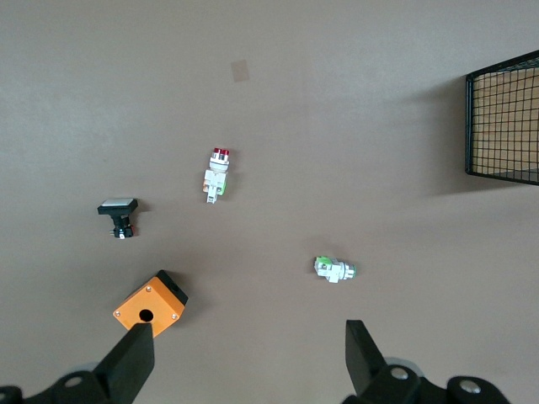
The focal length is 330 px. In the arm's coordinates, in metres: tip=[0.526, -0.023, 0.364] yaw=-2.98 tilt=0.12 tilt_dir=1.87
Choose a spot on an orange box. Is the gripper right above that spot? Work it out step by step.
Orange box: at (157, 303)
Where the gripper would land: (261, 196)
Offset right in the picture ≈ -0.159 m
Offset up in the picture ≈ -0.146 m
Picture right, in the arm's axes = (cos(yaw), sin(yaw)) = (cos(-2.98), sin(-2.98)) = (-0.987, -0.161)
Picture up, in the arm's axes = (-sin(yaw), cos(yaw)) = (0.161, -0.987)
Move = offset right * picture right + offset up * picture up = -0.159 * (-0.987, -0.161) + (-0.146) * (0.161, -0.987) = (0.133, 0.170) m
Target = tip + move = (0.526, -0.023) + (0.133, 0.170) = (0.659, 0.147) m
Length of the move = sqrt(0.133^2 + 0.170^2) = 0.216 m
Lined up (within 0.02 m)? 0.216 >= 0.02, so no
